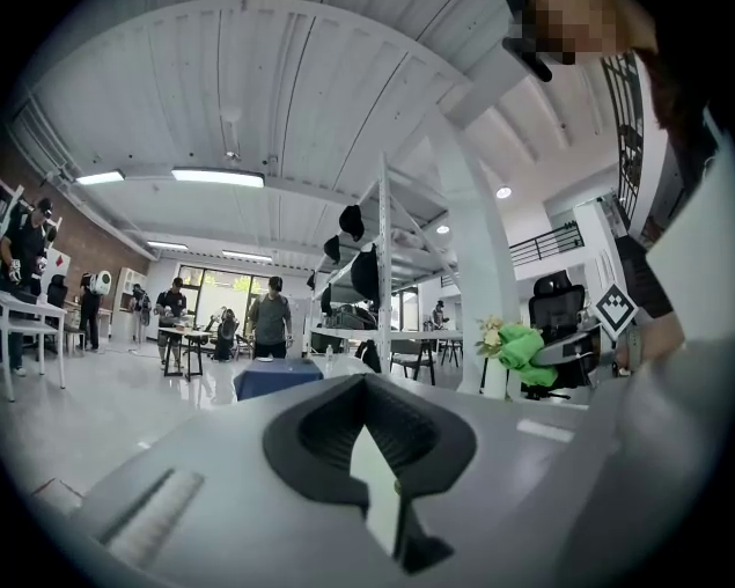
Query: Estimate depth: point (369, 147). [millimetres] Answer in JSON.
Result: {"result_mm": 1602}
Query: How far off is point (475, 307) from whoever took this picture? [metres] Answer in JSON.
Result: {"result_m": 0.763}
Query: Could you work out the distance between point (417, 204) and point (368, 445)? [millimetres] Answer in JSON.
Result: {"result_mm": 1278}
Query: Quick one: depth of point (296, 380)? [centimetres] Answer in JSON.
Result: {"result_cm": 126.7}
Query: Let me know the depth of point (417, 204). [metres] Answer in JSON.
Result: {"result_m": 1.094}
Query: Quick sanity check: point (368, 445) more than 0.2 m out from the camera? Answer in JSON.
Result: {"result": true}
